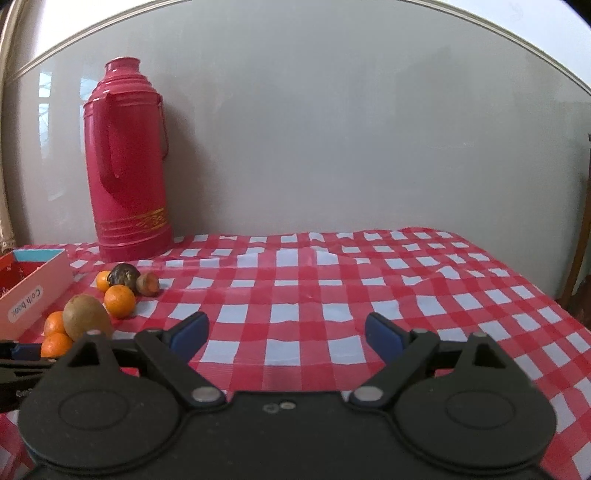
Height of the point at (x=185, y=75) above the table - 33.3 centimeters.
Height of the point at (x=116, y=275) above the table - 3.2 centimeters.
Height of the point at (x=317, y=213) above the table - 3.1 centimeters.
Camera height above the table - 17.0 centimeters.
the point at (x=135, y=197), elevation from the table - 10.8 centimeters.
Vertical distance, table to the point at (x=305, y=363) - 0.0 centimeters.
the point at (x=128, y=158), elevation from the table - 17.3 centimeters.
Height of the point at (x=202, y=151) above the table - 16.6 centimeters.
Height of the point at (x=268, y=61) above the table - 34.2 centimeters.
